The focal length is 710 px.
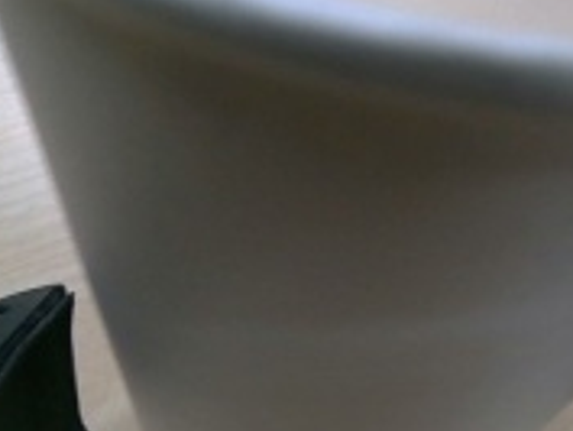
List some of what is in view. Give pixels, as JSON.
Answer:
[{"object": "cup", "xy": [367, 293]}]

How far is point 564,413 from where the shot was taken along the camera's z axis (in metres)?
0.149

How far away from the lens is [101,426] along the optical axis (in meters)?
0.136

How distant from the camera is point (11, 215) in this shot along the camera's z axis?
176 millimetres

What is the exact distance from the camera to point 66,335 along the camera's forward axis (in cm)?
8.9

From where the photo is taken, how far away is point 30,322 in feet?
0.270

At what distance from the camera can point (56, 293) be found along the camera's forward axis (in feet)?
0.294

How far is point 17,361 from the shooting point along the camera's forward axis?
7.6 centimetres
